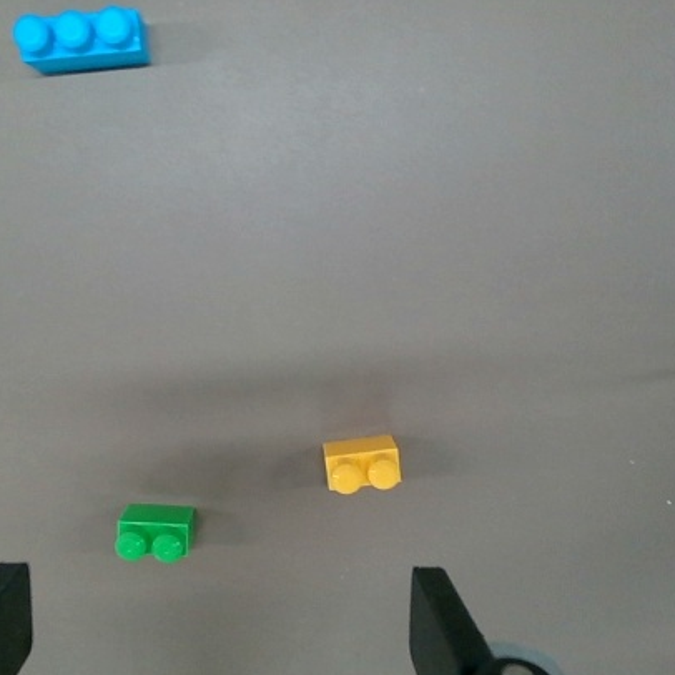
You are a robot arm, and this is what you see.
the blue brick at (105, 39) horizontal offset from tool tip (centimeters) ... 11.1 to the left
tool-frame up/down offset to the blue brick at (105, 39) (centimeters) ... 25.9 up
measured fingertip distance to the glossy yellow block at (364, 461) (centimeters) ... 39.6
forward reach from the gripper tips to the blue brick at (105, 39) (centimeters) ... 34.7
fingertip approach distance the green two-stud brick at (157, 529) (centimeters) ... 38.5
the green two-stud brick at (157, 529) side-to-side offset from the jaws (centimeters) ... 8.4 to the left
